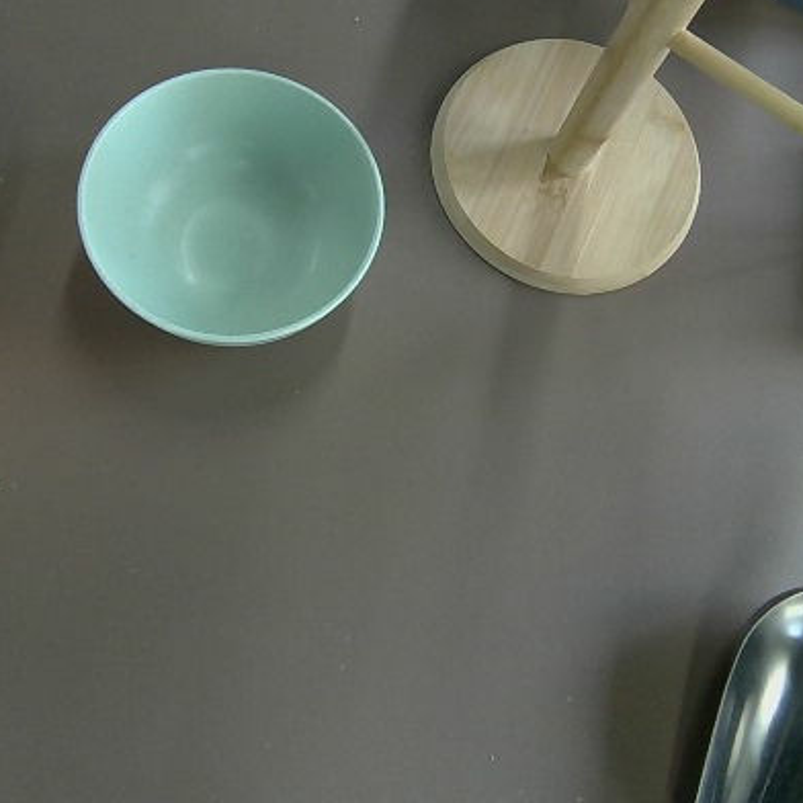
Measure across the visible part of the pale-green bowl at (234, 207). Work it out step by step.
True size ≈ 13.4 cm
Edges: (76, 206), (384, 206)
Size in the image = 384 - 76 = 308 px
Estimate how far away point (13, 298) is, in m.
0.45
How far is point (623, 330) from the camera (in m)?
0.50
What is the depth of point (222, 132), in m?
0.46
